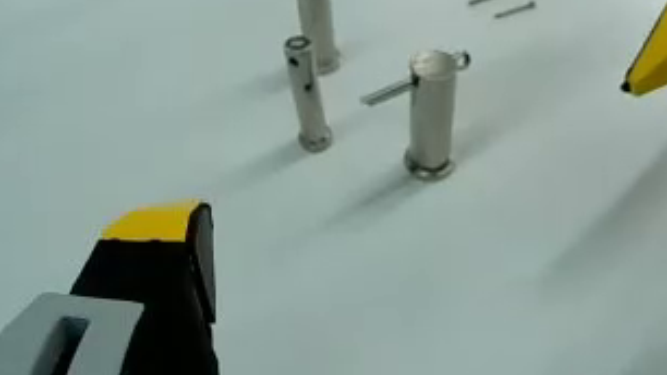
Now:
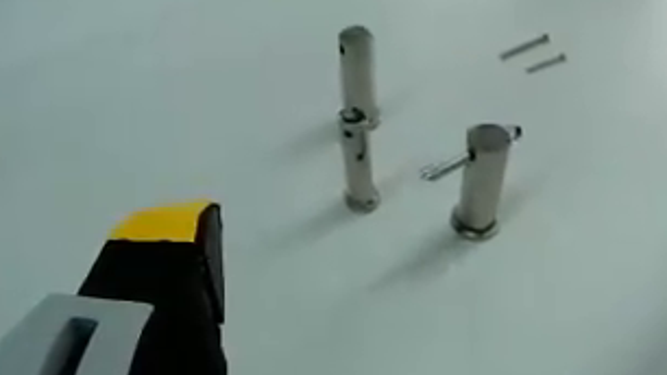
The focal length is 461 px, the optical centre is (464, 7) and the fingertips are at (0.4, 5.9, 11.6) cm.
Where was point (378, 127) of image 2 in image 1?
[337, 69]
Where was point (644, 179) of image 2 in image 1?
[611, 123]
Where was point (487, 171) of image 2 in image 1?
[435, 103]
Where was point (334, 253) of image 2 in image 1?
[286, 191]
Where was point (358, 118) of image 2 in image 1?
[303, 45]
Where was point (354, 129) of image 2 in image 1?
[299, 56]
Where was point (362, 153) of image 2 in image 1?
[310, 83]
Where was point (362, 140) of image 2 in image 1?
[309, 70]
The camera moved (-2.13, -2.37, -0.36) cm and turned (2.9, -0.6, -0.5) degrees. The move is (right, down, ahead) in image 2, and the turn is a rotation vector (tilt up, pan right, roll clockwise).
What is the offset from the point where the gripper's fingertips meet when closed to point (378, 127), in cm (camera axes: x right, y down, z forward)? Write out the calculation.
Match in image 1: (337, 69)
Lens distortion: small
With the camera's turn undone = (337, 69) rotated by (-2.9, 0.6, 0.5) degrees = (341, 92)
Parallax in x = 341 - 378 = -37 px
Pixels from centre = 341 - 464 = -123 px
Depth = (focal length * move right - pixels from centre * move ahead) / parallax = (461 * (-2.13) - (-123) * (-0.36)) / (-37) = (-981.93 - 44.28) / (-37) = -1026.21 / (-37) = 27.7 cm
Right of the camera ≈ -5.4 cm
Down from the camera ≈ 7.5 cm
From the fingertips = (right, down, depth) - fingertips = (-5.4, 7.5, 27.7) - (0.4, 5.9, 11.6) = (-5.8, 1.6, 16.1) cm
Between the fingers? no
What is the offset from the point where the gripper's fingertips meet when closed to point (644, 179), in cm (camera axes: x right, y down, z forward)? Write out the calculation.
Match in image 1: (611, 123)
Lens distortion: too large to triangulate
Depth by eye ≈ 25.4 cm
Right of the camera ≈ 11.1 cm
Down from the camera ≈ 10.6 cm
From the fingertips = (right, down, depth) - fingertips = (11.1, 10.6, 25.4) - (0.4, 5.9, 11.6) = (10.7, 4.7, 13.8) cm
Between the fingers? no
